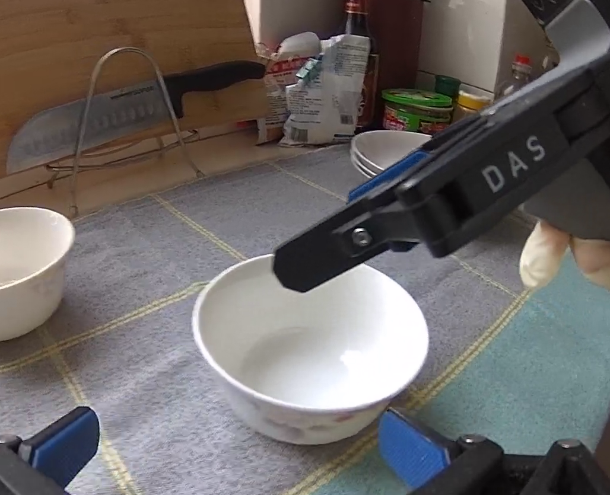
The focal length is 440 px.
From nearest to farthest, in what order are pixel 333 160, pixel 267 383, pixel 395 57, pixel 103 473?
pixel 103 473
pixel 267 383
pixel 333 160
pixel 395 57

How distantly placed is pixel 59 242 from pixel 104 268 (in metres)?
0.050

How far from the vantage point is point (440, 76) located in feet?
2.057

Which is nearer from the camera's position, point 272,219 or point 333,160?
point 272,219

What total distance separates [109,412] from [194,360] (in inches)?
2.27

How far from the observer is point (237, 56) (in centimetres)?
47.9

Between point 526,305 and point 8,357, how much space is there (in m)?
0.368

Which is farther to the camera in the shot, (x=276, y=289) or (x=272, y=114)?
(x=272, y=114)

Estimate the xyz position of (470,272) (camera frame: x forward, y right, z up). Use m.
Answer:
(0.347, 0.137, -0.018)

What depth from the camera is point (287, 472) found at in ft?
0.592

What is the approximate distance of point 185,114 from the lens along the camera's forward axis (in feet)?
1.444

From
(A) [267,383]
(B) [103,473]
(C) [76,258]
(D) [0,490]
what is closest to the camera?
(D) [0,490]

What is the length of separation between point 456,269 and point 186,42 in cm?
35.6

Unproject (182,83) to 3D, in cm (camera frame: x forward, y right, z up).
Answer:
(41.8, -11.9, 17.1)

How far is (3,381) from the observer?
0.199m

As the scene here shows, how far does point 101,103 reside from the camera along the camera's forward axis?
0.370 m

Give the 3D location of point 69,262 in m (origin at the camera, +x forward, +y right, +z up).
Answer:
(0.306, -0.179, -0.008)

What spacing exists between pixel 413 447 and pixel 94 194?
40.3 cm

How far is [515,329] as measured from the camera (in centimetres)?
29.0

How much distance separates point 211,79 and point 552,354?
0.404 metres

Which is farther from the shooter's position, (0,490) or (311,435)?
(311,435)

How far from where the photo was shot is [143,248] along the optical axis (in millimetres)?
329

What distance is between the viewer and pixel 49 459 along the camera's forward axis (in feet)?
0.274
